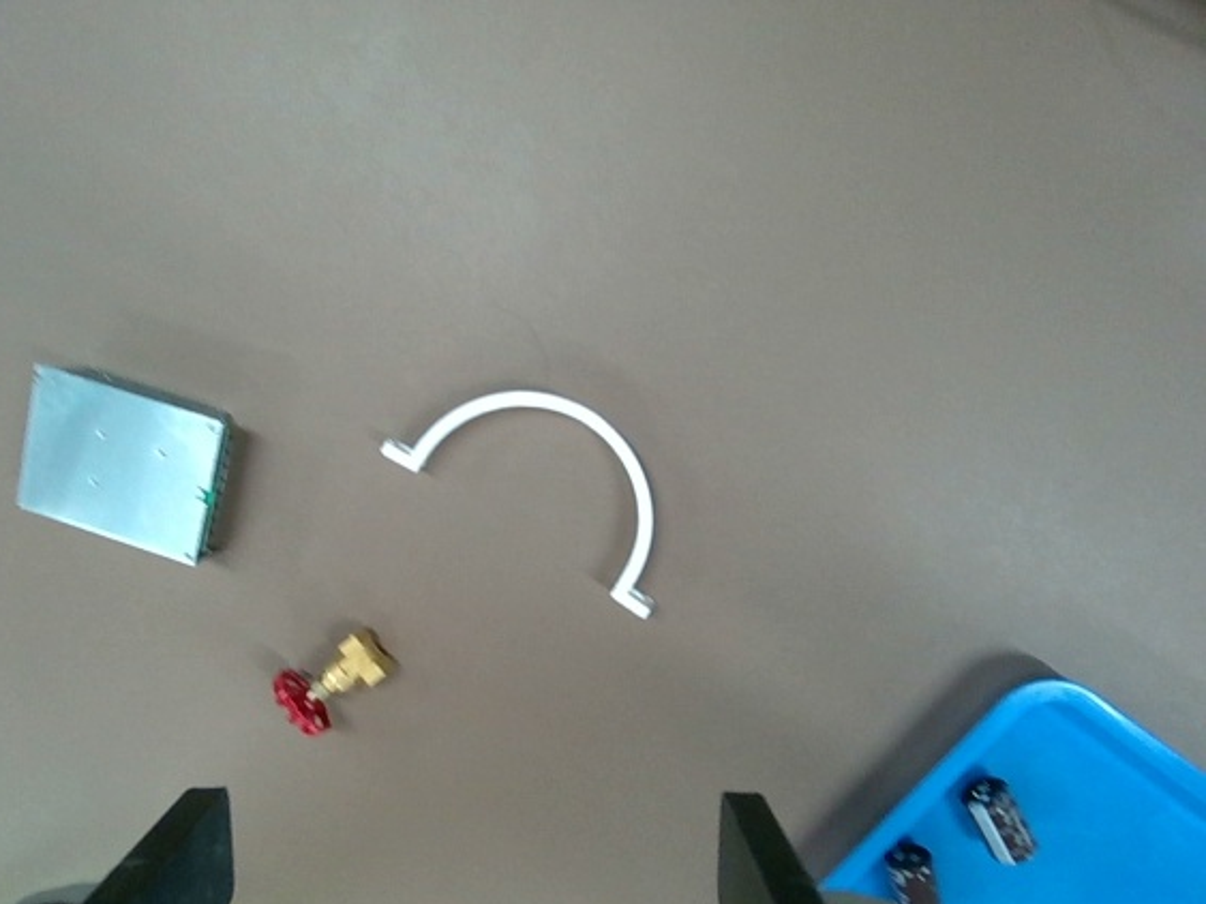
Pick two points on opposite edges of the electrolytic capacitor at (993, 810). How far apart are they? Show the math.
Physical span ≈ 5.6 cm
Opposite edges: (979, 781), (1019, 861)
Span in the image = sqrt((1019 - 979)^2 + (861 - 781)^2) = 89 px
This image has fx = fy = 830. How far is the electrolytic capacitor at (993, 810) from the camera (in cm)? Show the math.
Distance = focal length * physical span / span in the image = 830 * 5.6 / 89 = 52.2 cm
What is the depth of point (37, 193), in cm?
54.4
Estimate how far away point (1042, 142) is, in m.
0.465
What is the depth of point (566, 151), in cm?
49.8
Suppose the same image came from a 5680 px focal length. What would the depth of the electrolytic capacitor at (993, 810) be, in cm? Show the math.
Distance = focal length * physical span / span in the image = 5680 * 5.6 / 89 = 357.4 cm
